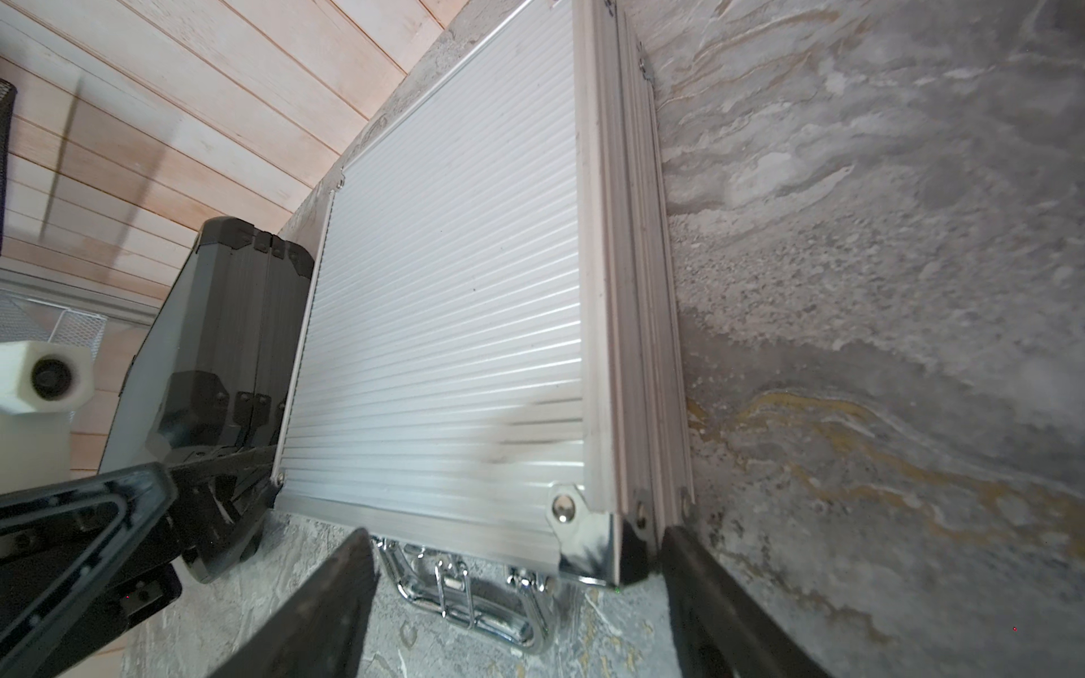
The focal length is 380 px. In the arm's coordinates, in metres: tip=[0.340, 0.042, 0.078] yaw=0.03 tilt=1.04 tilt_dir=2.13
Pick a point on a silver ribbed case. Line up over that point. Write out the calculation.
Silver ribbed case: at (484, 425)
Where the gripper would land: (534, 548)
Offset right in the picture ≈ -0.020 m
Offset up in the picture ≈ 0.032 m
Picture right, in the arm's axes = (cos(yaw), sin(yaw)) = (cos(0.03), sin(0.03)) = (1.000, 0.030)
Picture up, in the arm's axes = (-sin(yaw), cos(yaw)) = (-0.030, 1.000)
Move = offset right × picture right + offset up × picture up = -0.020 × (1.000, 0.030) + 0.032 × (-0.030, 1.000) = (-0.021, 0.031) m
New position = tip + move = (0.340, 0.042) + (-0.021, 0.031) = (0.319, 0.073) m
Length of the move = √((-0.021)² + 0.031²) = 0.037 m
Lined up already (within 0.02 m)? 0.037 ≥ 0.02, so no
